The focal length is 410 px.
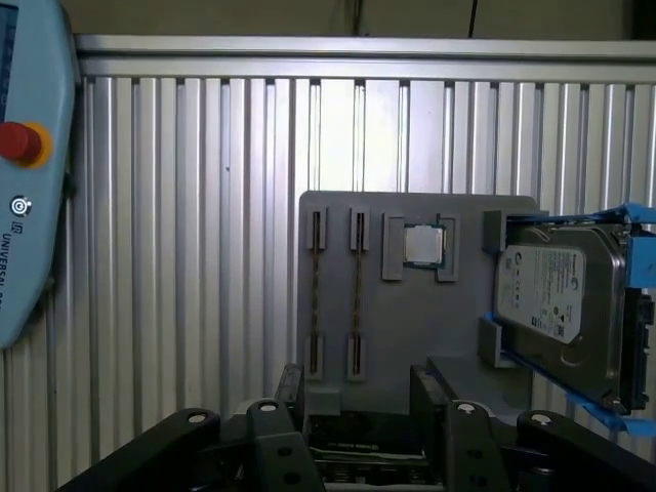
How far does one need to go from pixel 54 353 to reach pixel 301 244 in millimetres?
249

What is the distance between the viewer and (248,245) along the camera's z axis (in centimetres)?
36.0

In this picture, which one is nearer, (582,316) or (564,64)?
(582,316)

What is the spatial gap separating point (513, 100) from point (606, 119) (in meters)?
0.085

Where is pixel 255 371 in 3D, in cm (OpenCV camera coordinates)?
(-6.6, 10.9, 36.4)

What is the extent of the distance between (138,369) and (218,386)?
0.076 meters

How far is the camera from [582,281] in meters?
0.234

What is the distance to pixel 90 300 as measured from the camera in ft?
1.195

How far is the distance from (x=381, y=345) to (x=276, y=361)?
0.313ft

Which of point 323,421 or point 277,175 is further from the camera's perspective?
point 277,175

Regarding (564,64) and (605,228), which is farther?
(564,64)

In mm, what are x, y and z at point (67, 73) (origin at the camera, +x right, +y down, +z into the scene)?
(-208, -141, 319)

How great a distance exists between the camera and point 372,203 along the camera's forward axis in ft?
1.148

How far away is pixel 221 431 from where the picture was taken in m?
0.106

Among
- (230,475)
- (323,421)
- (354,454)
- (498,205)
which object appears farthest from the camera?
(498,205)

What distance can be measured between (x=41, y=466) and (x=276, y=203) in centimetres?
32.5

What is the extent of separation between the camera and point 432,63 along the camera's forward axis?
35.2cm

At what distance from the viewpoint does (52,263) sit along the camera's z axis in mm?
362

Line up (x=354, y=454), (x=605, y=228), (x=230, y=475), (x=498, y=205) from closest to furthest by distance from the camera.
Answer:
(x=230, y=475)
(x=605, y=228)
(x=354, y=454)
(x=498, y=205)

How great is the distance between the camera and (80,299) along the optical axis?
0.363 metres

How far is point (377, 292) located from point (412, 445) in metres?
0.123

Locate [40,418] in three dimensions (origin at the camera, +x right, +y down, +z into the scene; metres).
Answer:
(-0.265, 0.155, 0.368)

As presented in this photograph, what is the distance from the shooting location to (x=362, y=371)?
33.9 cm
